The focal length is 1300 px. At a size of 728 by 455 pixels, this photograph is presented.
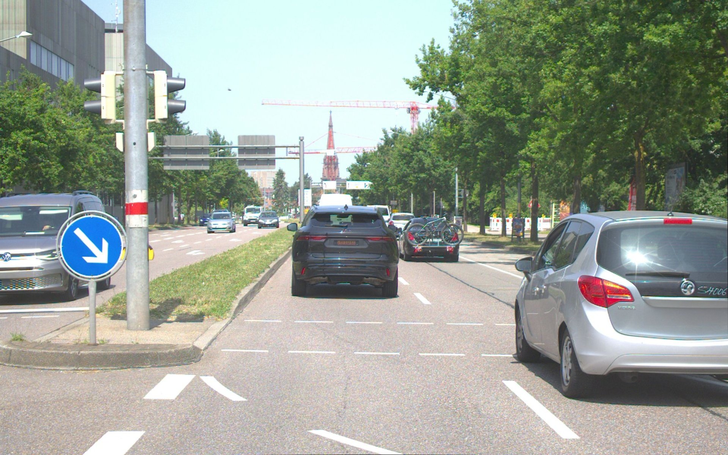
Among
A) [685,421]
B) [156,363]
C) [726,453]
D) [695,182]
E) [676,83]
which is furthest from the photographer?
[695,182]

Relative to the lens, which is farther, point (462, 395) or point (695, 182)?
point (695, 182)

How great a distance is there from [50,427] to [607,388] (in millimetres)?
4245

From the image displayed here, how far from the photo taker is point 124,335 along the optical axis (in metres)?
15.1

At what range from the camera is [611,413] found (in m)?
10.2

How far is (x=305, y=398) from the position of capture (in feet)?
34.6

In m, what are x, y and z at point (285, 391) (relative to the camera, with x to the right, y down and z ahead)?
(-0.64, 1.41, 10.93)

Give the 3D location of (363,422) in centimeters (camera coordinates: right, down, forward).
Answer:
(1, 144, 941)

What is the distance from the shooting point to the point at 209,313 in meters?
17.6

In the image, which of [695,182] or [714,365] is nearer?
[714,365]

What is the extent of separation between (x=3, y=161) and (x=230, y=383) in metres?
56.7

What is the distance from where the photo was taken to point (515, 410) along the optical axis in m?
10.2

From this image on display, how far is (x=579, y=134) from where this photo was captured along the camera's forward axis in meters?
41.2

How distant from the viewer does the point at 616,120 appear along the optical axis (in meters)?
36.4

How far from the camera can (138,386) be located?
35.8ft

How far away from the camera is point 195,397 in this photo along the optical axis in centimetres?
1050

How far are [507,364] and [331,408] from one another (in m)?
3.65

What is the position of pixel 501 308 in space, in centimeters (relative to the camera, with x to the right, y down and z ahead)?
(223, 136, 2081)

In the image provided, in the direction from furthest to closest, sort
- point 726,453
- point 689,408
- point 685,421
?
point 689,408, point 685,421, point 726,453

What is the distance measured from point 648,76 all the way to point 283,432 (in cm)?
2388

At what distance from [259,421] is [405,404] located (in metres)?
1.54

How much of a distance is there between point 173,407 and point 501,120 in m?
46.4

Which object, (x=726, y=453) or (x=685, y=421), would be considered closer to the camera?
(x=726, y=453)
